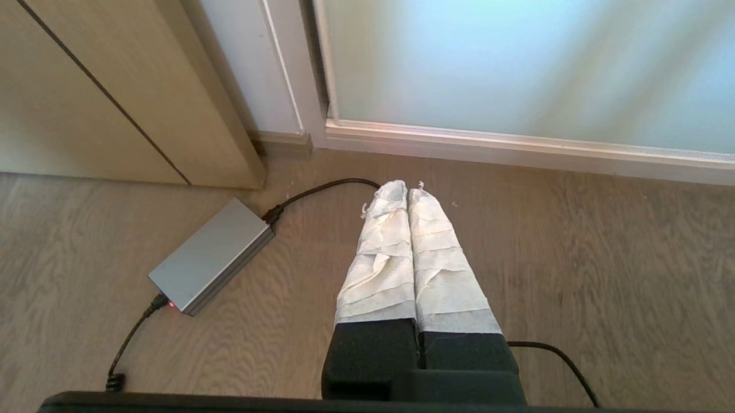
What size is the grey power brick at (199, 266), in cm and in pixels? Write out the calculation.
True size ≈ 21.9 cm
Edges: (168, 298), (255, 213)
Size in pixels = √((255 − 168)² + (298 − 213)²) = 122 px
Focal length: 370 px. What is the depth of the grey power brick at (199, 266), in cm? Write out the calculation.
Depth = focal length × true size / size in pixels = 370 × 21.9 / 122 = 66.4 cm
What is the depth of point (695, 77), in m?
0.599
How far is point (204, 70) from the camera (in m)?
0.512
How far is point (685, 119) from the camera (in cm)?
68.8
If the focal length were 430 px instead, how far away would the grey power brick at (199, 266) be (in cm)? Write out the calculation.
Depth = focal length × true size / size in pixels = 430 × 21.9 / 122 = 77.2 cm
